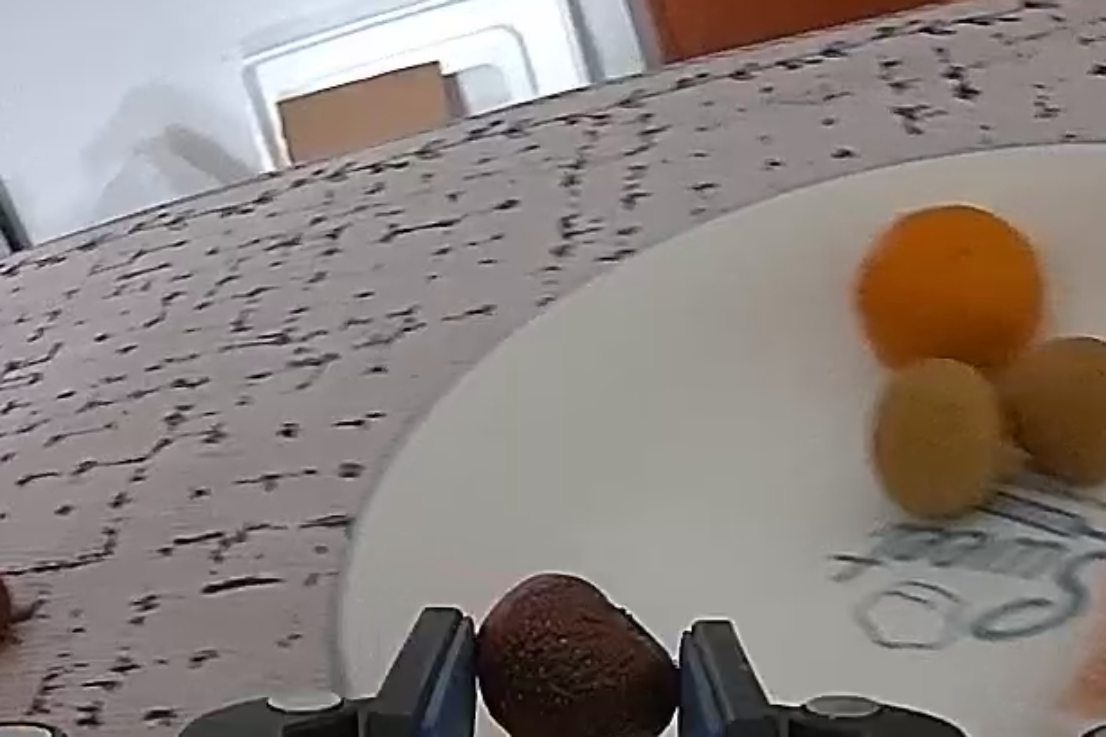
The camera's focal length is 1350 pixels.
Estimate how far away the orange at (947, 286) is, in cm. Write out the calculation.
Real size ~ 3.8 cm
Edges: (856, 282), (1043, 292)
Size in the image = sqrt((1043 - 856)**2 + (292 - 282)**2) = 187 px
Depth = focal length * real size / size in the image = 1350 * 3.8 / 187 = 27.4 cm
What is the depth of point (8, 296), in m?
0.551
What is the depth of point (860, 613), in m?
0.228
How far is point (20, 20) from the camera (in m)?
1.833
